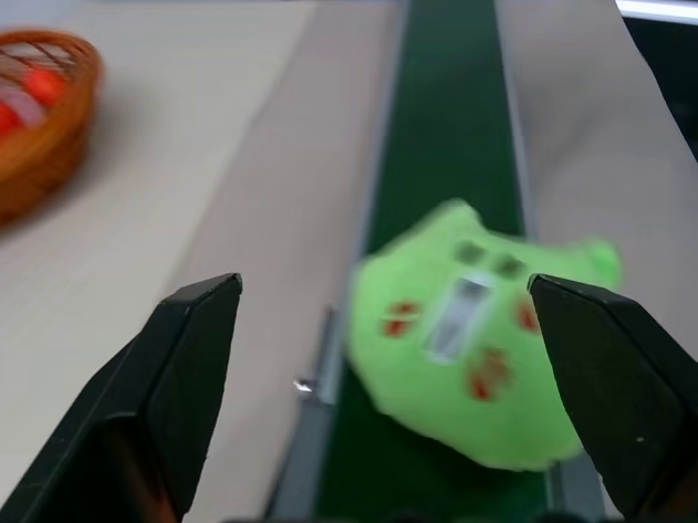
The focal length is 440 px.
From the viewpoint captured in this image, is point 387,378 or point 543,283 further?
point 387,378

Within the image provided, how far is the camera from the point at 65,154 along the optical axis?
0.334 meters

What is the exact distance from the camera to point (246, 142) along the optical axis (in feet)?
1.294

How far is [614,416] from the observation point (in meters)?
0.074

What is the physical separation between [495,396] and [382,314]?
4.9 cm

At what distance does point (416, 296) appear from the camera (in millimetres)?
156

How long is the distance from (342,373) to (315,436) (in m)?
0.028

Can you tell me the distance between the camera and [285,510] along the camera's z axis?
0.489 feet

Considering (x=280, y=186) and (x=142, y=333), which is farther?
(x=280, y=186)

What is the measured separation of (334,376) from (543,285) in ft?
0.347

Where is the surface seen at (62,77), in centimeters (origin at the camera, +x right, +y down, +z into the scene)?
(-25.5, -16.4, 38.1)

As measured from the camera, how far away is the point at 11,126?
1.170 ft

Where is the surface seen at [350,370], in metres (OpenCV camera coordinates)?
(0.000, 0.046, 0.183)

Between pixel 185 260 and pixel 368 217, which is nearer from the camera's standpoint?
pixel 368 217

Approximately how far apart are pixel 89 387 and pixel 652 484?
86 millimetres

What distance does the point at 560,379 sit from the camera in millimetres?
91

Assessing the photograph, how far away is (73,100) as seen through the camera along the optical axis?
0.333 m

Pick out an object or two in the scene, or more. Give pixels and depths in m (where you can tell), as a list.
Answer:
- belt (452, 116)
- toy (475, 359): 0.136 m
